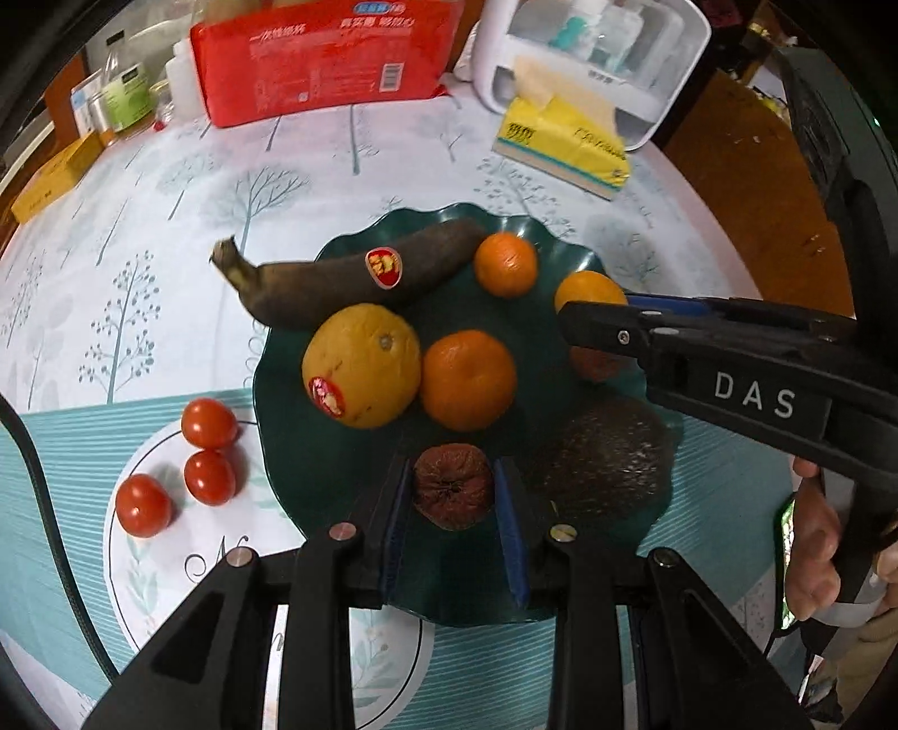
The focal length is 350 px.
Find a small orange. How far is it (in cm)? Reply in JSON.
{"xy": [469, 376], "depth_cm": 14.5}
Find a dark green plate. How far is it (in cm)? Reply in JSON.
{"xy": [319, 462], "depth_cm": 14.6}
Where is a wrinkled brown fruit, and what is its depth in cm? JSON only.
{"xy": [453, 477], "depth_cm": 11.9}
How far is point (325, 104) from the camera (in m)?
0.280
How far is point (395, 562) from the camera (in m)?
0.082
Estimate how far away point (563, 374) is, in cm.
19.8
